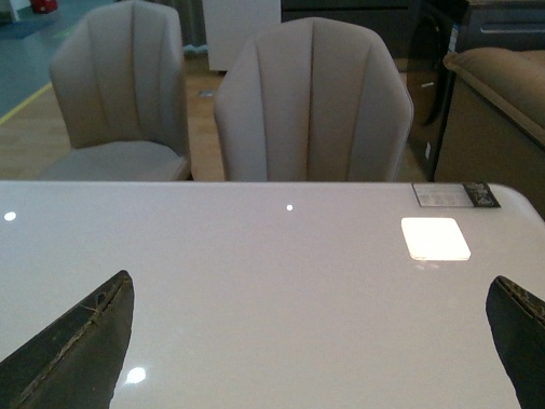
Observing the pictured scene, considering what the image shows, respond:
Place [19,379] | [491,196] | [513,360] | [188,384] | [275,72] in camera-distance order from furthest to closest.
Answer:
[275,72], [491,196], [188,384], [513,360], [19,379]

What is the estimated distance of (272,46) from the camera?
0.981 metres

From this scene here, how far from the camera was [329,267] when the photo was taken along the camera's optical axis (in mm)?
635

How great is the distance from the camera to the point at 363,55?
969 mm

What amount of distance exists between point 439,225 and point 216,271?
1.230 feet

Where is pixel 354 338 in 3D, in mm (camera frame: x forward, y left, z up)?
(531, -101, -164)

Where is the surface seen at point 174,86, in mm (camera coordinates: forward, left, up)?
(1291, 297, 356)

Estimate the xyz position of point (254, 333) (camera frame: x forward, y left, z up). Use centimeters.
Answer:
(53.9, 2.3, -16.1)

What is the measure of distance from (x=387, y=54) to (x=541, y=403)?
3.298 ft

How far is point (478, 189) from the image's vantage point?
801 mm

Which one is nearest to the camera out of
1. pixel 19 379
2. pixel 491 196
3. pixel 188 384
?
pixel 19 379

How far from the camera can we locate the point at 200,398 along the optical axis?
469 millimetres

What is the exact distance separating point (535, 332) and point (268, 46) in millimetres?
980

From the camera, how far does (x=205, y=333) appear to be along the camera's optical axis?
0.539 meters

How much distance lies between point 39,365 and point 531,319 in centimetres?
9.0

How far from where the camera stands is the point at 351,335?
1.756 ft

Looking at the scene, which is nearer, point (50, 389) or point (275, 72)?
point (50, 389)

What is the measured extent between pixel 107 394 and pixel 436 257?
24.69 inches

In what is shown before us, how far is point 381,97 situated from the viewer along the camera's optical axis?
94.2 centimetres

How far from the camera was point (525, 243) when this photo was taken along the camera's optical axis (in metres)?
0.672

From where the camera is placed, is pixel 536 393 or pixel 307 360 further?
pixel 307 360

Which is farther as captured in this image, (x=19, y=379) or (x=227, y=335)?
(x=227, y=335)
